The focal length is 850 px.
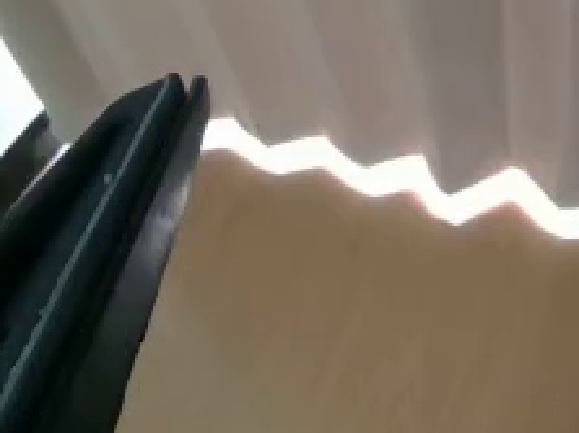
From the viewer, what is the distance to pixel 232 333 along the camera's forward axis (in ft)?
4.566

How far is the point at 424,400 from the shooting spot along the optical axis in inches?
47.48

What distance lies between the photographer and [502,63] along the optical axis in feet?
3.866

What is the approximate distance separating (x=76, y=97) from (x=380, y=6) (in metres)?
0.691

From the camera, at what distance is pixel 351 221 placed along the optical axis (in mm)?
1452

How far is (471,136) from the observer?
129.4cm

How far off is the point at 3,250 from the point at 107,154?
2.4cm

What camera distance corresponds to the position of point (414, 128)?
4.454 feet

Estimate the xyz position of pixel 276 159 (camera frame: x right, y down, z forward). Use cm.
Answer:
(-1.9, -10.5, 156.5)

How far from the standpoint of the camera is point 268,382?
1310 mm

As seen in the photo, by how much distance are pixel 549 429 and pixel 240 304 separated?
1.759 feet

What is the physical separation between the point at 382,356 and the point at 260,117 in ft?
1.579

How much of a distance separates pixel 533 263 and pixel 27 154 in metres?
0.952

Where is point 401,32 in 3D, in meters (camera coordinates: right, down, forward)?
(0.154, -0.256, 1.158)

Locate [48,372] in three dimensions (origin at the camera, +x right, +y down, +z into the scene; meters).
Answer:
(-0.028, 0.018, 0.112)

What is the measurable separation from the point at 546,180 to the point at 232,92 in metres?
0.547

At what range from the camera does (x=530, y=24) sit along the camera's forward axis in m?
1.061

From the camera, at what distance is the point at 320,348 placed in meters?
1.320

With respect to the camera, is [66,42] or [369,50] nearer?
[369,50]

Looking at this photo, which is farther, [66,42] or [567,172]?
[66,42]
